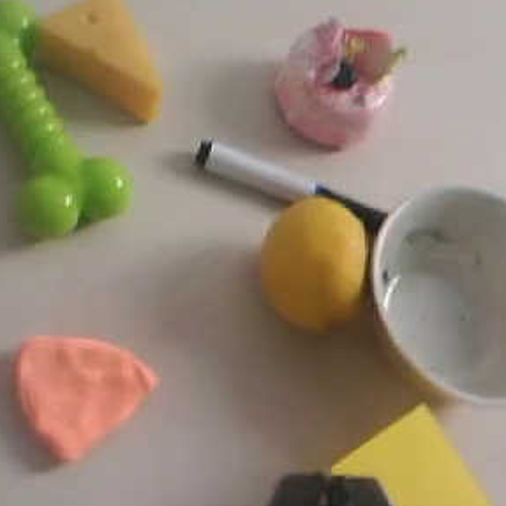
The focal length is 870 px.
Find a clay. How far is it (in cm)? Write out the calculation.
Position in the image: (81, 385)
Edges: (30, 340), (118, 427)
Size in the image = sqrt((118 - 30)^2 + (427 - 340)^2) = 124 px
Actual size ≈ 5.8 cm
Distance from the camera = focal length * actual size / size in the image = 870 * 5.8 / 124 = 40.7 cm
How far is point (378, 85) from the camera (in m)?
0.504
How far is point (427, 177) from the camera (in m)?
0.548
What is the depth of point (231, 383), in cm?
44.9
